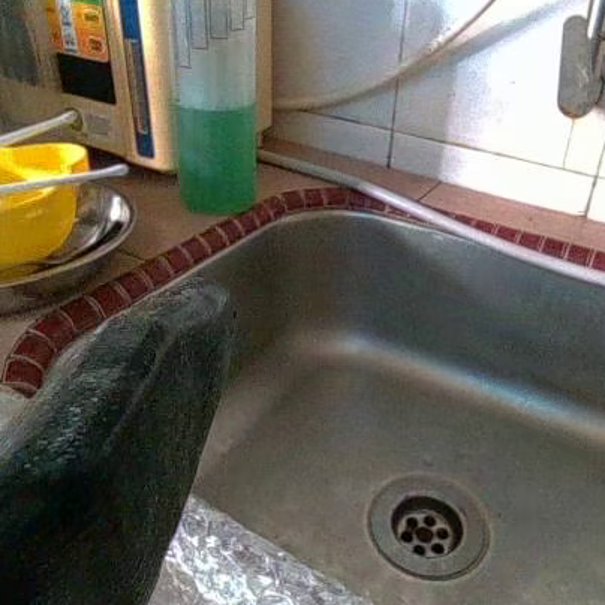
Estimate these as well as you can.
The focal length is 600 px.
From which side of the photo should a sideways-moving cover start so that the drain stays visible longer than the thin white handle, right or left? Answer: left
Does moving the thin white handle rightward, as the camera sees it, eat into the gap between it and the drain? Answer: yes
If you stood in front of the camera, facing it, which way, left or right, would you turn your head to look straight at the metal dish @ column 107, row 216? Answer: right
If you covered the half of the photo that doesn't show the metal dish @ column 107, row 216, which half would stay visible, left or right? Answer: left
